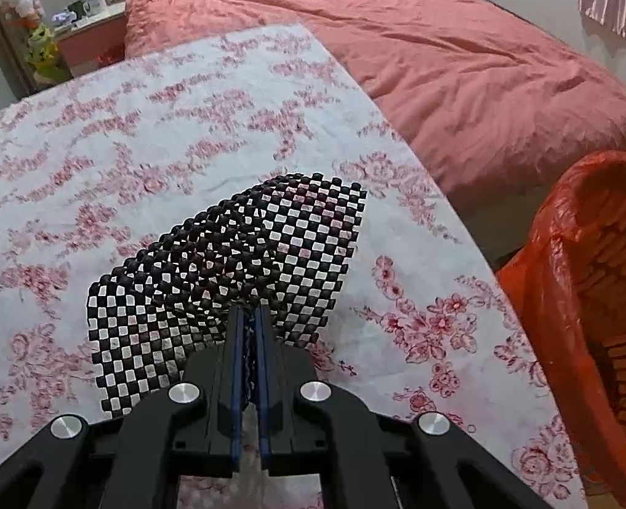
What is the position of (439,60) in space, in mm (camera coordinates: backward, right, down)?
(-833, 337, -471)

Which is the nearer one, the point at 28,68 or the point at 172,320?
the point at 172,320

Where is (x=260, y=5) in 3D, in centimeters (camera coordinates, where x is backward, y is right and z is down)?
(-116.3, -15.9, -89.9)

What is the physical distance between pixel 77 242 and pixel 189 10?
1.40 metres

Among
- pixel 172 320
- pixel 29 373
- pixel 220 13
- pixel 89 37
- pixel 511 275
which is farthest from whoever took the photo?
pixel 89 37

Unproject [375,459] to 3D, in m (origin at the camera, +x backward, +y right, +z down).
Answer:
(-0.060, 0.012, 0.036)

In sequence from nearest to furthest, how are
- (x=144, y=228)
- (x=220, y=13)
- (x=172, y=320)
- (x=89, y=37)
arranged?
1. (x=172, y=320)
2. (x=144, y=228)
3. (x=220, y=13)
4. (x=89, y=37)

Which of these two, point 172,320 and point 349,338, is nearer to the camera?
point 172,320

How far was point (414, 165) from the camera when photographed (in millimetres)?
219

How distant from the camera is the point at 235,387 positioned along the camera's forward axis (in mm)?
77

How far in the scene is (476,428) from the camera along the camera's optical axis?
12.9cm

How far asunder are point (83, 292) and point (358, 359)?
0.14m

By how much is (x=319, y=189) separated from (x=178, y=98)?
199 mm

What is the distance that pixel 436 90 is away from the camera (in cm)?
72.2

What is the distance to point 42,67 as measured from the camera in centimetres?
156.5

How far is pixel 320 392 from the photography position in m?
0.08

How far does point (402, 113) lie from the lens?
2.194 feet

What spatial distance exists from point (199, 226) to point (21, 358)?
12.1 centimetres

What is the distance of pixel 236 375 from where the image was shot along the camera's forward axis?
0.266ft

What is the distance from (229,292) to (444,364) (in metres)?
0.09

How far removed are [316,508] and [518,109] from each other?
0.81 meters

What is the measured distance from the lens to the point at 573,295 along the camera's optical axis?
0.17 metres

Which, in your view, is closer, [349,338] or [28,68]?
[349,338]
